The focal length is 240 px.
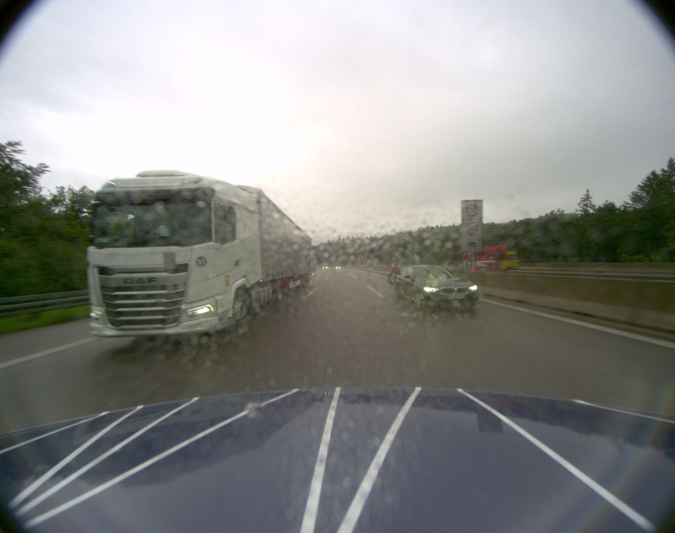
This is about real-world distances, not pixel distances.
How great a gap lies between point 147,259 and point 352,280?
2122 centimetres

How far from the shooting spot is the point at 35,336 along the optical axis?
6.48 metres

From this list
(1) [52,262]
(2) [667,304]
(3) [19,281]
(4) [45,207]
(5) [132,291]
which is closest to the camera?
(5) [132,291]

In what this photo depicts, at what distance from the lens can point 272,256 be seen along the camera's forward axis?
8.87 m

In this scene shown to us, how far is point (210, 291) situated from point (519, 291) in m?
10.1

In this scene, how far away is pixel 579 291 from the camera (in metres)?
6.55

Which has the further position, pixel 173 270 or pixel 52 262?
pixel 52 262

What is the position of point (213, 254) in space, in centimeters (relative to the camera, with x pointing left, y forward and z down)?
(252, 478, -29)

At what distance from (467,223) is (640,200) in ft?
218

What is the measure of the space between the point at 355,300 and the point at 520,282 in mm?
6494

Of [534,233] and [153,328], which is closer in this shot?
[153,328]

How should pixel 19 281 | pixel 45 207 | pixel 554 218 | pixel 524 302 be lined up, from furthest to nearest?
pixel 554 218
pixel 45 207
pixel 19 281
pixel 524 302

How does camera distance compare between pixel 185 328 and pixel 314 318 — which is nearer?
pixel 185 328

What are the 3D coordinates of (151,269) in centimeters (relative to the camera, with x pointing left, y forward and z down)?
(351, 445, 1)

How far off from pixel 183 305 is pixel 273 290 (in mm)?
4682

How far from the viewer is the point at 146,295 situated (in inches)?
177

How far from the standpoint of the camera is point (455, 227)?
1348 centimetres

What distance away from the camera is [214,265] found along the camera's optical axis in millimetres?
4819

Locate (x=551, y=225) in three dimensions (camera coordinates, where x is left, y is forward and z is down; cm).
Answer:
(-4576, 5091, -931)

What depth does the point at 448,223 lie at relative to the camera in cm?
1366

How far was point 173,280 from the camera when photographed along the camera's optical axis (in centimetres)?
443

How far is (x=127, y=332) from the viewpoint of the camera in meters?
4.52

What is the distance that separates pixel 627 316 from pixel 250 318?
9135 mm
